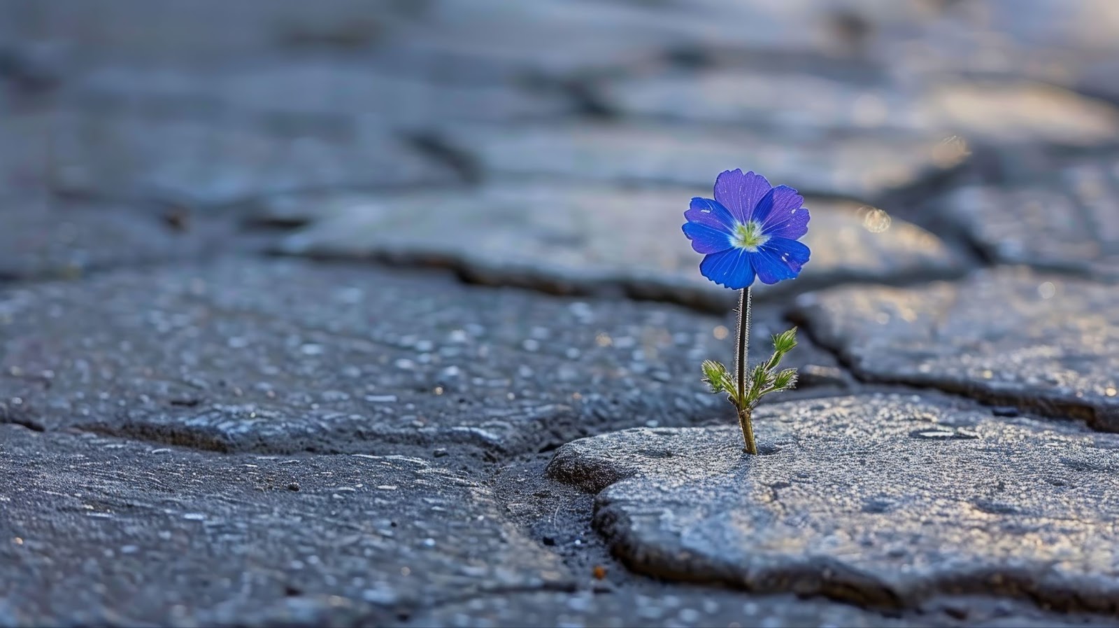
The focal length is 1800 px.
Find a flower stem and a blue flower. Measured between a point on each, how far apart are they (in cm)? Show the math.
Flower stem: at (743, 368), depth ≈ 36.9 cm
Blue flower: at (747, 231), depth ≈ 36.3 cm
Offset in the image plane ≈ 2.8 cm
Depth offset = 36.9 - 36.3 = 0.6 cm
Straight-line distance = √(offset in the image plane² + depth offset²) = √(2.8² + 0.6²) = 2.9 cm
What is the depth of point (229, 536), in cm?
34.0
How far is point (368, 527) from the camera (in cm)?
34.5
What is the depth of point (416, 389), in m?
0.426
